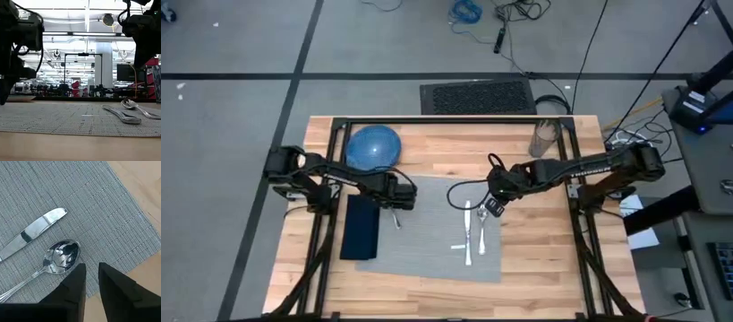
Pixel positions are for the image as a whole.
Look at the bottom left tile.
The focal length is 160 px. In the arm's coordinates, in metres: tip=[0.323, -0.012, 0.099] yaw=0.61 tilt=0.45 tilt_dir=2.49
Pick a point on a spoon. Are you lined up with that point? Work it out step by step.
Spoon: pixel (60, 256)
Going straight down, the gripper lands at: (95, 261)
Error right in the picture: about -0.044 m
Error up in the picture: about 0.007 m
Picture right, in the arm's axes = (cos(yaw), sin(yaw)) = (cos(0.61), sin(0.61)) = (0.820, 0.573)
Picture up, in the arm's axes = (-sin(yaw), cos(yaw)) = (-0.573, 0.820)
Move = error right * picture right + error up * picture up = -0.044 * (0.820, 0.573) + 0.007 * (-0.573, 0.820) = (-0.040, -0.019) m
Goal = tip + move = (0.323, -0.012) + (-0.040, -0.019) = (0.283, -0.031) m
Length of the move = sqrt((-0.040)^2 + (-0.019)^2) = 0.044 m
Lined up (within 0.02 m)? 0.044 >= 0.02, so no
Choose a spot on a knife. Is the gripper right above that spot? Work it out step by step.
Knife: pixel (16, 246)
Going straight down, the gripper lands at: (95, 261)
Error right in the picture: about -0.108 m
Error up in the picture: about 0.020 m
Picture right, in the arm's axes = (cos(yaw), sin(yaw)) = (cos(0.61), sin(0.61)) = (0.820, 0.573)
Picture up, in the arm's axes = (-sin(yaw), cos(yaw)) = (-0.573, 0.820)
Move = error right * picture right + error up * picture up = -0.108 * (0.820, 0.573) + 0.020 * (-0.573, 0.820) = (-0.100, -0.045) m
Goal = tip + move = (0.323, -0.012) + (-0.100, -0.045) = (0.223, -0.057) m
Length of the move = sqrt((-0.100)^2 + (-0.045)^2) = 0.110 m
Lined up (within 0.02 m)? 0.110 >= 0.02, so no
